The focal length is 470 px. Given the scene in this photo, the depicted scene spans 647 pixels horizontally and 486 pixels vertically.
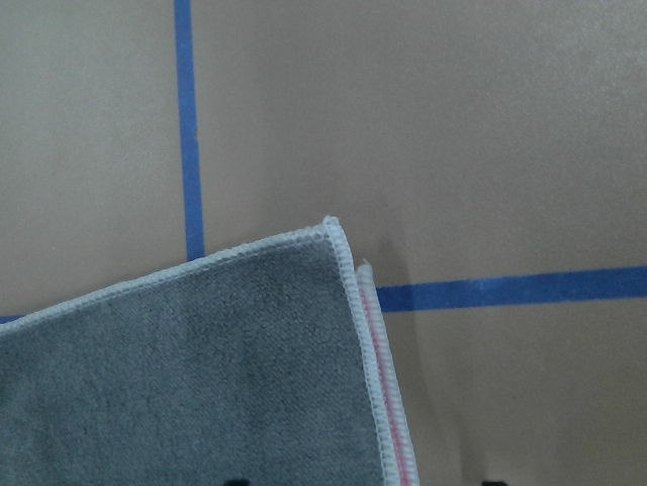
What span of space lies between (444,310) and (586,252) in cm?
5.2

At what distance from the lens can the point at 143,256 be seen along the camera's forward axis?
0.756 feet

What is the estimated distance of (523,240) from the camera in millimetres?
166

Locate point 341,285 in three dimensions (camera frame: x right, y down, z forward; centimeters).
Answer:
(0.7, 1.7, 18.2)

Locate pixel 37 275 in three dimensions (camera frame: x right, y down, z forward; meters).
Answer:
(-0.159, 0.019, 0.258)

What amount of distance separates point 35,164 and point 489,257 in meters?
0.251

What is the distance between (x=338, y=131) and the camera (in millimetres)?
197

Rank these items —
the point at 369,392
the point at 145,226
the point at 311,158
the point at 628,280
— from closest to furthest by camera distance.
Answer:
the point at 628,280 < the point at 369,392 < the point at 311,158 < the point at 145,226

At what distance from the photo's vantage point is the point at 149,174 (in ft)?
0.767

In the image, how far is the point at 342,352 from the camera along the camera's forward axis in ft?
0.594

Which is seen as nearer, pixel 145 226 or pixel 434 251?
pixel 434 251

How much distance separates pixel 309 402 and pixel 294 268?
0.174 ft

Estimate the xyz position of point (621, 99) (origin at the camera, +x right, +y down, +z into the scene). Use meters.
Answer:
(0.102, -0.048, 0.159)

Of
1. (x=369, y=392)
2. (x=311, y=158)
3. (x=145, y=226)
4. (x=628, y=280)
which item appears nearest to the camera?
(x=628, y=280)

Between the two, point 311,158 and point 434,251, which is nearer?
point 434,251

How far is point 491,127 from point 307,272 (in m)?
0.089

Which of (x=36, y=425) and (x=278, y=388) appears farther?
(x=36, y=425)

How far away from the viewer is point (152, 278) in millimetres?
219

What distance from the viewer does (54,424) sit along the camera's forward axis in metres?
0.235

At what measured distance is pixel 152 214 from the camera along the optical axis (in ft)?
0.758

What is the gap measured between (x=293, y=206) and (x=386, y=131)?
0.050m

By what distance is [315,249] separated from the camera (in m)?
0.185
